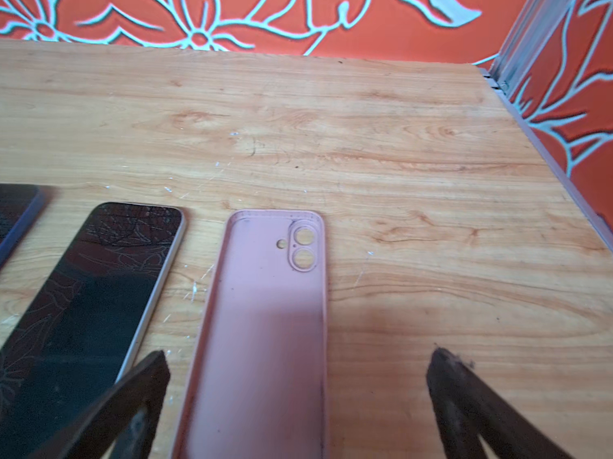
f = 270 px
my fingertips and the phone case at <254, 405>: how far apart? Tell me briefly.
Roughly 2.7 inches.
